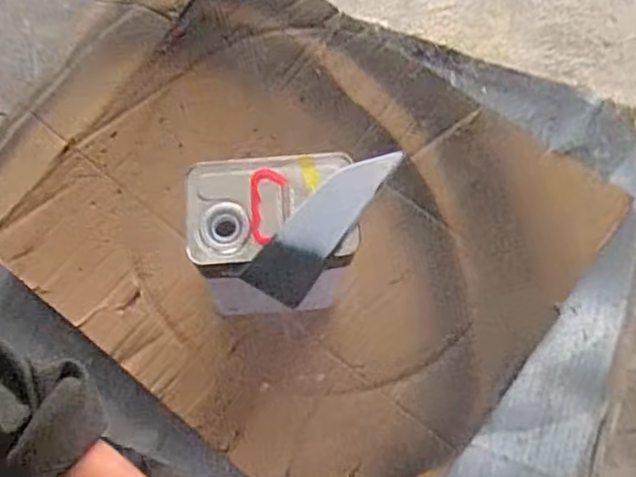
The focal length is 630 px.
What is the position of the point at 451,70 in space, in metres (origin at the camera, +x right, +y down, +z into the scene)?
(0.201, -0.254, 0.972)

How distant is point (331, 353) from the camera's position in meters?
0.843

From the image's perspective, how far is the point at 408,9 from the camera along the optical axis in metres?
1.949

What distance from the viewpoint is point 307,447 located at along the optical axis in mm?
802

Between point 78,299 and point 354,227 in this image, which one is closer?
point 354,227

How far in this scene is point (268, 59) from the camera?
0.961 metres

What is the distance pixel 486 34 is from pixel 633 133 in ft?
3.206

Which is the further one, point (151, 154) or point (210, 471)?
point (151, 154)

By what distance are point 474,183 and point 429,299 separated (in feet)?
0.609

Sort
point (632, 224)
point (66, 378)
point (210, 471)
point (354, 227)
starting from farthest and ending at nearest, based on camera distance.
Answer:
point (632, 224)
point (210, 471)
point (354, 227)
point (66, 378)

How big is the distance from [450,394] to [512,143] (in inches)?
14.72

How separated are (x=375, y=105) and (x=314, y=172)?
35.1cm

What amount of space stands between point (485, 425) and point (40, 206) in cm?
67.0

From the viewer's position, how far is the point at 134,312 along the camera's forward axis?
0.837 meters

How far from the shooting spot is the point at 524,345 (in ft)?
2.816

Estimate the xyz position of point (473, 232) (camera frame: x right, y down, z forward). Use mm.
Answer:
(220, -8, 914)

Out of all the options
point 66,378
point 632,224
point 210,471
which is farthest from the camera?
point 632,224

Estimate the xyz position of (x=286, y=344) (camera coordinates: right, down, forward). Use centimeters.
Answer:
(-4.2, 14.0, 83.9)

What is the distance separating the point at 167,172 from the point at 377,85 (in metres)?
0.340

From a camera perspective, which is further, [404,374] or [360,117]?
[360,117]

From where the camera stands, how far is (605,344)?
2.801ft

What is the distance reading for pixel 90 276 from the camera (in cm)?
84.2

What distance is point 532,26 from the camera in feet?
6.048
